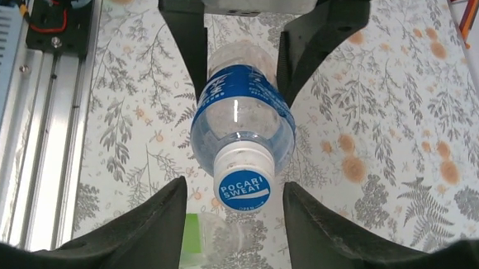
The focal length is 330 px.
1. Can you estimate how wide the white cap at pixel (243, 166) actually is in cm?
Roughly 2.8 centimeters.
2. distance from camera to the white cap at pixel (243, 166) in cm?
Roughly 14.6 centimeters.
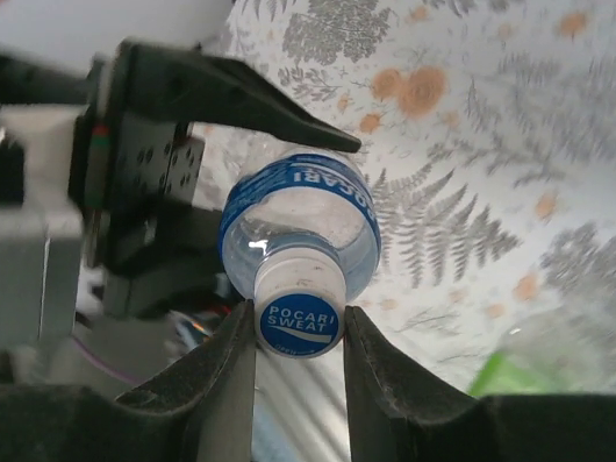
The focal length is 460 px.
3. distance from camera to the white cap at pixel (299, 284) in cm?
Roughly 13.4 centimeters.
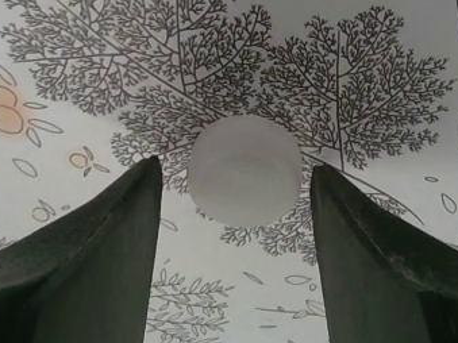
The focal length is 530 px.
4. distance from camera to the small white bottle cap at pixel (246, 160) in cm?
Roughly 14.3 centimeters.
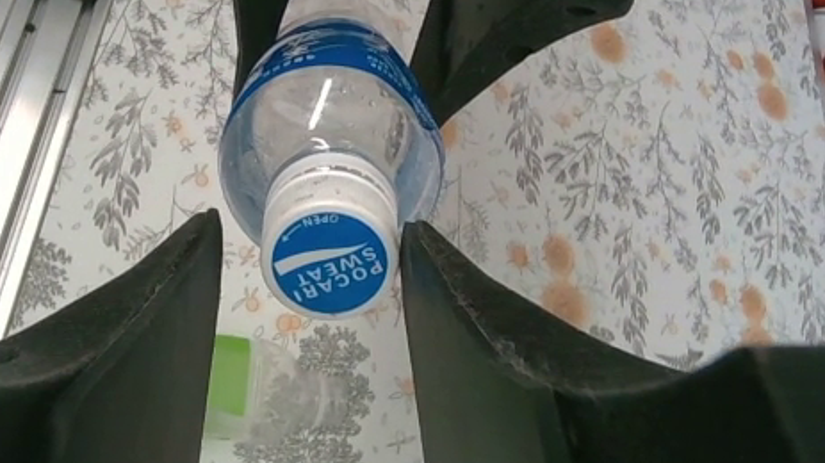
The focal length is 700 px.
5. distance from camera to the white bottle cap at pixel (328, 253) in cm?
Roughly 14.5 centimeters.
